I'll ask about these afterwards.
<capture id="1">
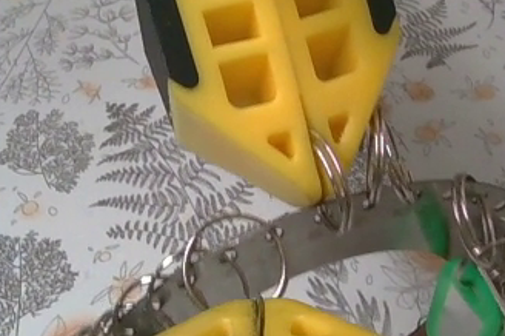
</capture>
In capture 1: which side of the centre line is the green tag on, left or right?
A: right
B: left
A: right

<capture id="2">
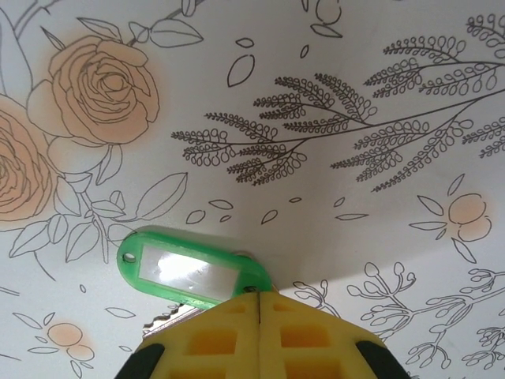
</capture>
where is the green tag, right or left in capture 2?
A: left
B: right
A: left

